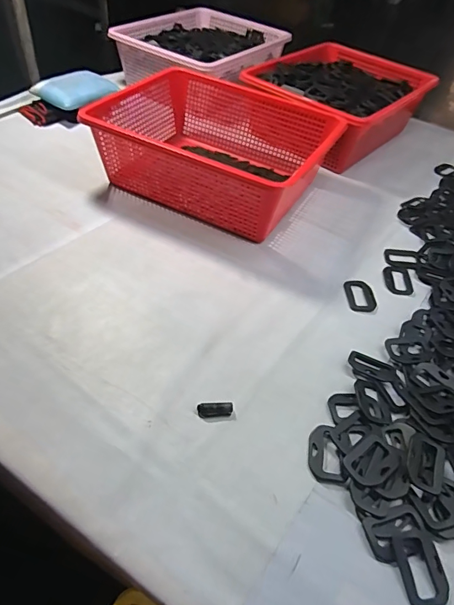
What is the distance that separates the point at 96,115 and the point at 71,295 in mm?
340

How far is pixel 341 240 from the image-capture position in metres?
0.736

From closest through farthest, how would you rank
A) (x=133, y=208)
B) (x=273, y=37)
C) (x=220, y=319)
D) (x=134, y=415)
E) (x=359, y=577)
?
(x=359, y=577) < (x=134, y=415) < (x=220, y=319) < (x=133, y=208) < (x=273, y=37)

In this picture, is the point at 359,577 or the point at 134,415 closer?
the point at 359,577

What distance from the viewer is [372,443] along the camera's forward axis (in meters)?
0.455

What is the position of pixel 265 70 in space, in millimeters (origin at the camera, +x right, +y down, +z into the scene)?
(80, -486, 911)

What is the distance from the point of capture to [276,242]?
0.712 meters

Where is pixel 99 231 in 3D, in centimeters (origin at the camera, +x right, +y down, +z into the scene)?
(-20.4, -11.2, 67.9)

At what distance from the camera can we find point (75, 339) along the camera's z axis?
20.86 inches

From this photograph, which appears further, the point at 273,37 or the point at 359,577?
the point at 273,37

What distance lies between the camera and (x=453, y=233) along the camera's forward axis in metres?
0.764

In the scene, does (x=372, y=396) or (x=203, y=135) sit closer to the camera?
(x=372, y=396)

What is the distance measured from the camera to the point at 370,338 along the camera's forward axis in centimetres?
58.1

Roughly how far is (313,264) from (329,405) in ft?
0.854

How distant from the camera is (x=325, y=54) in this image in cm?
110.8

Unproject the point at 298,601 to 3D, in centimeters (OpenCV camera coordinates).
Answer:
(6.2, 26.0, 35.6)

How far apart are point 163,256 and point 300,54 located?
2.518 feet

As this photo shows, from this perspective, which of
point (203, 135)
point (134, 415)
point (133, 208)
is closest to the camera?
point (134, 415)

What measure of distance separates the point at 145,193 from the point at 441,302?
521 mm

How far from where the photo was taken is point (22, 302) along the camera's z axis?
1.846 feet

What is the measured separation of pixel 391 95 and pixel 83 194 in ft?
2.183

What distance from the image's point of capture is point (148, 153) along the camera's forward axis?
28.72 inches

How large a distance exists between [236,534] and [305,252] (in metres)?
0.451
